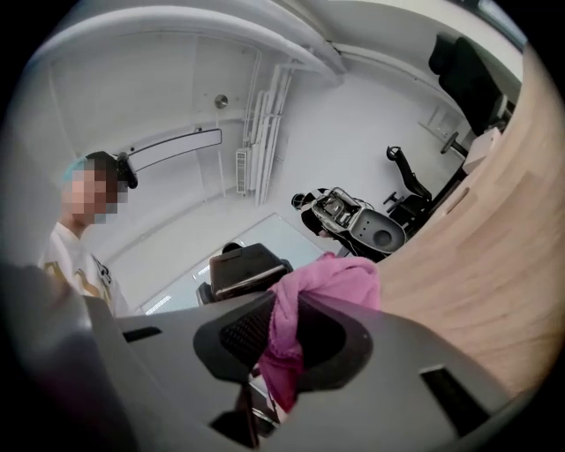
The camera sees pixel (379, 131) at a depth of 126 cm.
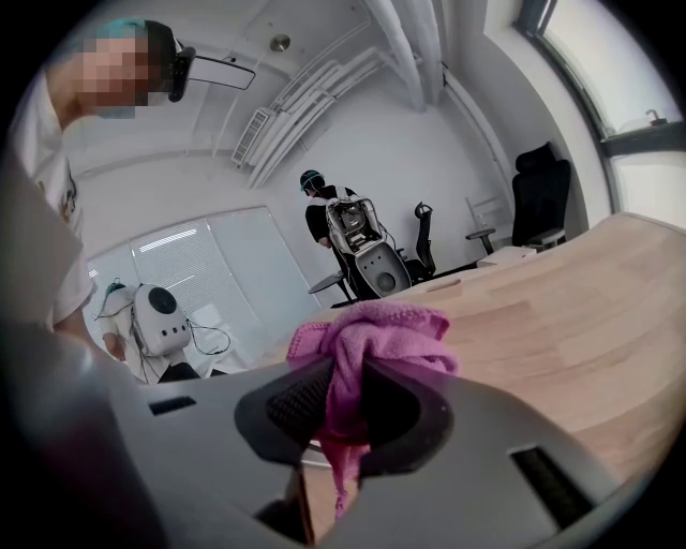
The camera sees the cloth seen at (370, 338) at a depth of 10 cm.
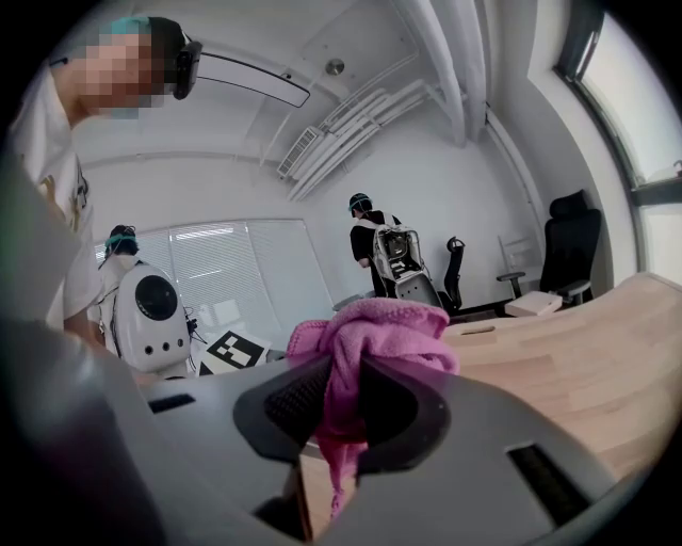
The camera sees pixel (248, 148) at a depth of 191 cm.
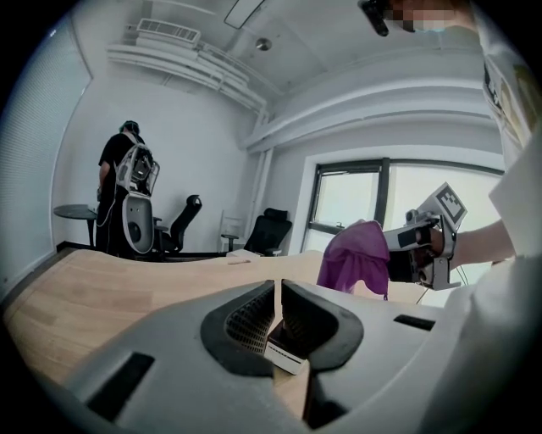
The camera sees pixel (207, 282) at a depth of 33 cm.
